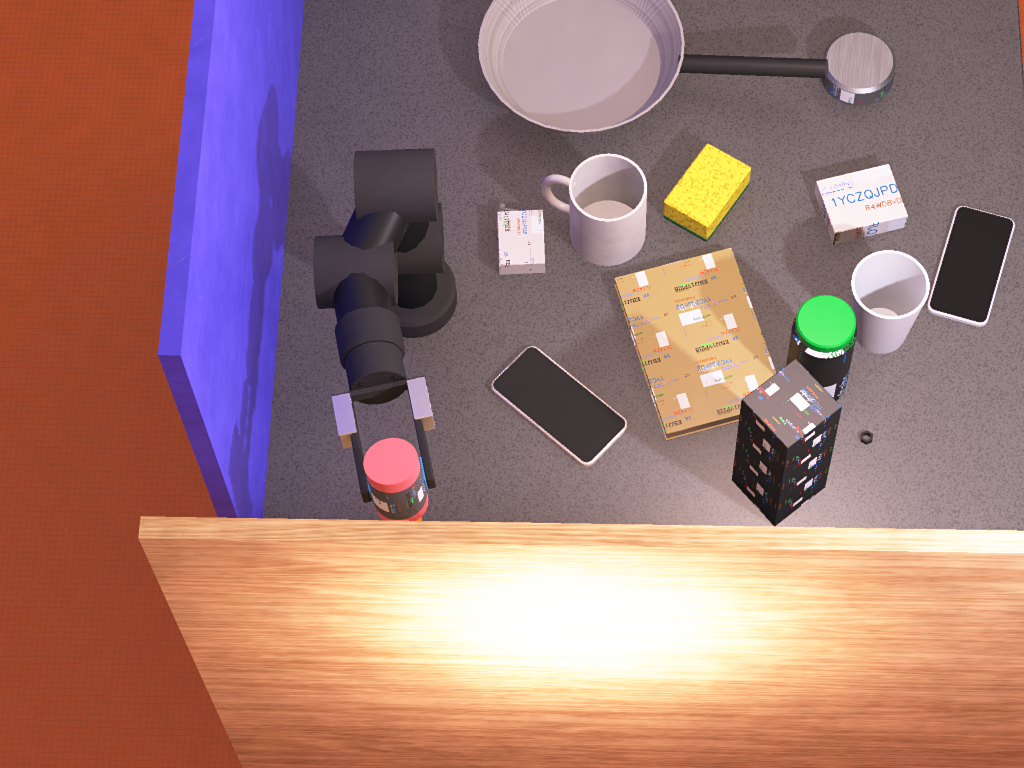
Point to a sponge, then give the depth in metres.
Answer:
(706, 192), 2.775 metres

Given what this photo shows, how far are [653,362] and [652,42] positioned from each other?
0.428m

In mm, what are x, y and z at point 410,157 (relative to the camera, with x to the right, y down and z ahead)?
(-104, -231, 2509)

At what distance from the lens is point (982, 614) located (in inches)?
85.64

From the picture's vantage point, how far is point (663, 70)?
287.8 centimetres

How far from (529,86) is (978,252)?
55.6cm

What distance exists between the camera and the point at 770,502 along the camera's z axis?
102.34 inches

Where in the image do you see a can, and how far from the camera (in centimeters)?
(859,68), 284.3 centimeters

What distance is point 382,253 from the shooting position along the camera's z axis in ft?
8.243

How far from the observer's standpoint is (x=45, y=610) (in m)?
3.528

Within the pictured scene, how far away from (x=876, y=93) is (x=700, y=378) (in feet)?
1.372

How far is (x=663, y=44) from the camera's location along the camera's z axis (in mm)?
2891

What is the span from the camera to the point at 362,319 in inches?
97.26

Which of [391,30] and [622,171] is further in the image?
[391,30]

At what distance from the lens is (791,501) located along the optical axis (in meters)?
2.608

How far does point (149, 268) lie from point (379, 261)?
132.3cm

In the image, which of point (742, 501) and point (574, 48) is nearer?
point (742, 501)

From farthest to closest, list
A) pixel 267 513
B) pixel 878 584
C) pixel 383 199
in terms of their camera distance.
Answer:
pixel 267 513 > pixel 383 199 > pixel 878 584

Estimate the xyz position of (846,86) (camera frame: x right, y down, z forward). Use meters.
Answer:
(0.386, -0.343, 2.833)
